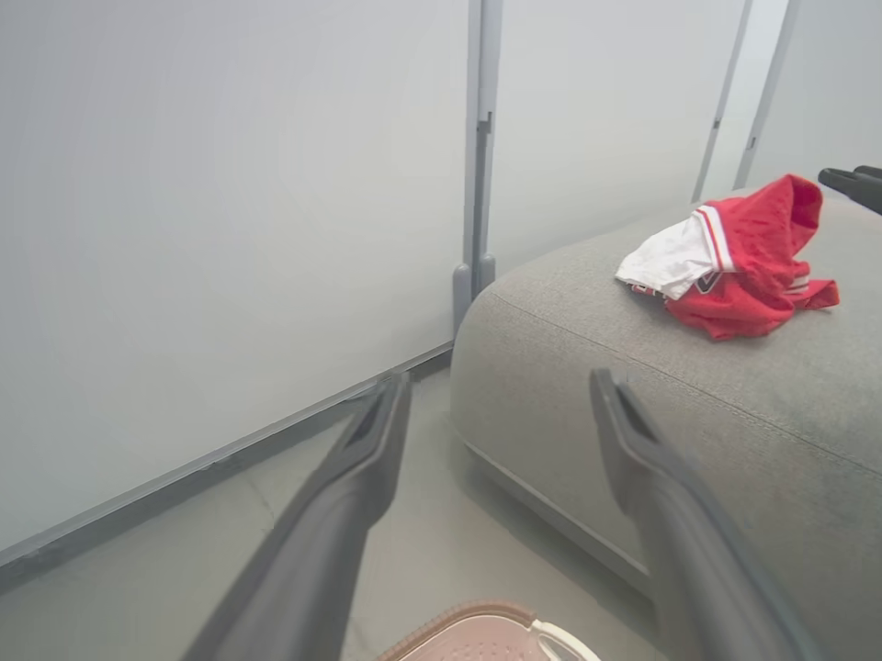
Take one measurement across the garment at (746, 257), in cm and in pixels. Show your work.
Actual size ≈ 13.4 cm
Opposite edges: (725, 199), (772, 330)
Size in the image = sqrt((772 - 725)^2 + (330 - 199)^2) = 139 px
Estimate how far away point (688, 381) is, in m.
0.40
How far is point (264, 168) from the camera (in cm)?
53.2
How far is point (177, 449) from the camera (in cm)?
58.5
